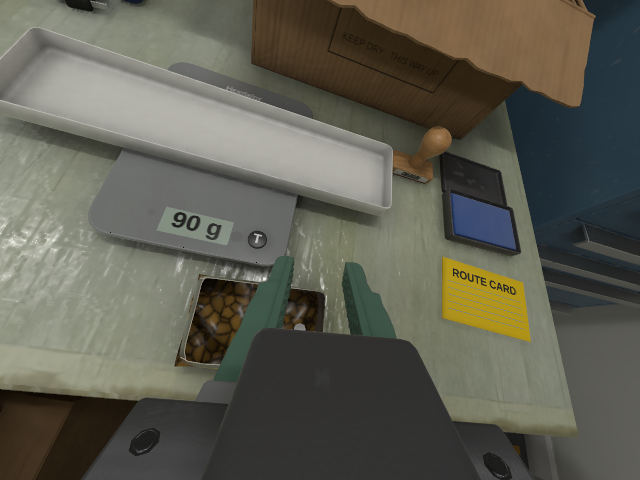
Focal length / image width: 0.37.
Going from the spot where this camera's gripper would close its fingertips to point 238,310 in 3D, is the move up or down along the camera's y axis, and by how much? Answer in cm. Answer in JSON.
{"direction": "down", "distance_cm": 4.1}

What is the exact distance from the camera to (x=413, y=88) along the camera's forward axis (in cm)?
34.6

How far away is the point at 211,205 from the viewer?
0.24 metres

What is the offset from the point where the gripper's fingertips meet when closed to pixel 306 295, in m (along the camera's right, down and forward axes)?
(-0.012, 0.033, 0.076)

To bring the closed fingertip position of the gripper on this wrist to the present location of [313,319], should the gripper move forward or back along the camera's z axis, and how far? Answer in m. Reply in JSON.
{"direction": "forward", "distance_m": 0.073}

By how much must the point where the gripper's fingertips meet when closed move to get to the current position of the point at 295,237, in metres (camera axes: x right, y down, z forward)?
(-0.026, -0.023, 0.107)

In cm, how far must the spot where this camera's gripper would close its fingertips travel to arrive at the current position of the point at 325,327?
10.6

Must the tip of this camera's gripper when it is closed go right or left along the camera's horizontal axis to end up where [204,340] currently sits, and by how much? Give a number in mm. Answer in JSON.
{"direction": "left", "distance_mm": 88}

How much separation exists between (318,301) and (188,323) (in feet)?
0.37

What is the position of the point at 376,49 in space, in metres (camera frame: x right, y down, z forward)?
(0.069, -0.231, 0.307)

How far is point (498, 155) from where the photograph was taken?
43.0 centimetres

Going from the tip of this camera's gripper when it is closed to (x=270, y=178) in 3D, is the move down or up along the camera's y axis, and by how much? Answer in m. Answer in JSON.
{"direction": "up", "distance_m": 0.081}

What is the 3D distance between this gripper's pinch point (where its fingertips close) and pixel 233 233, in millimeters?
111

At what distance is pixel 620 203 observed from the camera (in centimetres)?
38.6

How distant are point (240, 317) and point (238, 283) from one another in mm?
29

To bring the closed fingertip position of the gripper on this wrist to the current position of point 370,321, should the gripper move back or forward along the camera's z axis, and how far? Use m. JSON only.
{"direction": "back", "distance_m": 0.062}

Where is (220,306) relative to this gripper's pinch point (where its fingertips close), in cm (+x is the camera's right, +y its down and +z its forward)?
(-8.0, 3.4, 4.0)

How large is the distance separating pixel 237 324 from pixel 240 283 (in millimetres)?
34

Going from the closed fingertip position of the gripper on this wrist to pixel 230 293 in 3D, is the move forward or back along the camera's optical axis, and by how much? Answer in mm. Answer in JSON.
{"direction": "forward", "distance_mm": 48}

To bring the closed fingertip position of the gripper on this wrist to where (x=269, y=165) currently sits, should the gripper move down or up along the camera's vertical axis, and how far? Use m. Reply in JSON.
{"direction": "up", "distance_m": 0.101}
